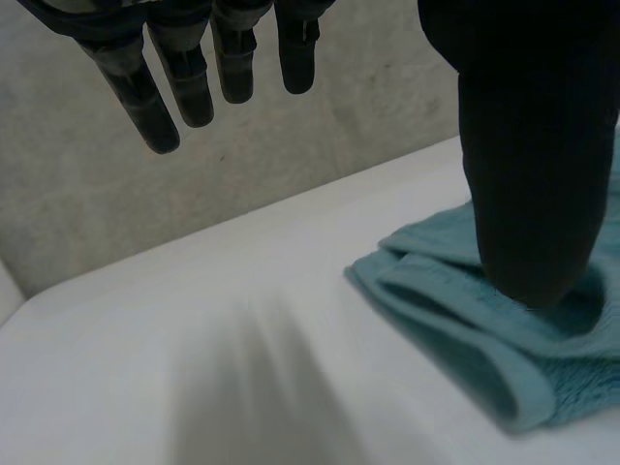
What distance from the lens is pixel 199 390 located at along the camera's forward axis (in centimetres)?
27.4

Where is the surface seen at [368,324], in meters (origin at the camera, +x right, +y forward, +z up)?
(0.044, 0.291, -0.068)

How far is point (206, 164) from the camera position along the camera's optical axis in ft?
2.088

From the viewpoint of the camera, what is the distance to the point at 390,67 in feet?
2.270

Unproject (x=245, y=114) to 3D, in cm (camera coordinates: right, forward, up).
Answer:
(-10.9, 63.5, 20.2)

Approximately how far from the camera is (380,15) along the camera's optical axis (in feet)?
2.172

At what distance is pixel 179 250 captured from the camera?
0.587 metres

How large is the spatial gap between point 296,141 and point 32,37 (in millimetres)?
406

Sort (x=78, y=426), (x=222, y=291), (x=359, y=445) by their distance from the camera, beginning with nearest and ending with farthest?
(x=359, y=445), (x=78, y=426), (x=222, y=291)

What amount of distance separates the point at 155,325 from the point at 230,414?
172mm

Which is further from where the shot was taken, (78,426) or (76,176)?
(76,176)

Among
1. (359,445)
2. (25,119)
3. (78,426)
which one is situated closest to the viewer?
(359,445)

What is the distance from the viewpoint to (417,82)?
716mm

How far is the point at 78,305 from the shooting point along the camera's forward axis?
49.1 centimetres

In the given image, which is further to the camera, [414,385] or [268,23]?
[268,23]

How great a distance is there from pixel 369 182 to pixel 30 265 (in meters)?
0.560

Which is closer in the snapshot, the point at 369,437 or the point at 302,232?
the point at 369,437

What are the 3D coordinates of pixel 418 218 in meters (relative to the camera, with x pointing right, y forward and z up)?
(0.125, 0.441, 0.020)

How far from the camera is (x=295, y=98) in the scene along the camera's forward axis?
653 millimetres

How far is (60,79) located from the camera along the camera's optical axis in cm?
54.5

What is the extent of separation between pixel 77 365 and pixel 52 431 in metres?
0.084

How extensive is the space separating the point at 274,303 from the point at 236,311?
3.9 cm

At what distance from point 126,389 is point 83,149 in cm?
42.8
